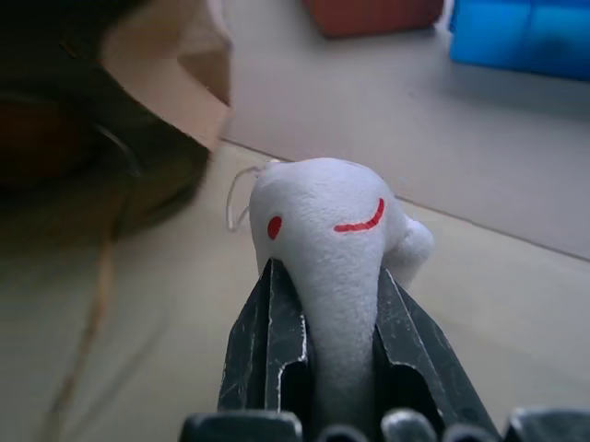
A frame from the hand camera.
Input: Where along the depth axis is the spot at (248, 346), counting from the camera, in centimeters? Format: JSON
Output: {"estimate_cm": 6}
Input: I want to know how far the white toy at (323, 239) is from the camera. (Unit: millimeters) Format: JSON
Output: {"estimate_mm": 72}
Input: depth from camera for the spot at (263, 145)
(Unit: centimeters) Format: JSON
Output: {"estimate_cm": 22}
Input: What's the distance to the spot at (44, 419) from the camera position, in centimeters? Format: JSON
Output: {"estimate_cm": 13}
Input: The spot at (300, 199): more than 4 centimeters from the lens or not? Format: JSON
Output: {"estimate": true}
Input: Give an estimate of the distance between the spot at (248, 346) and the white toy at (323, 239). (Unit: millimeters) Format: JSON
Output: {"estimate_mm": 25}
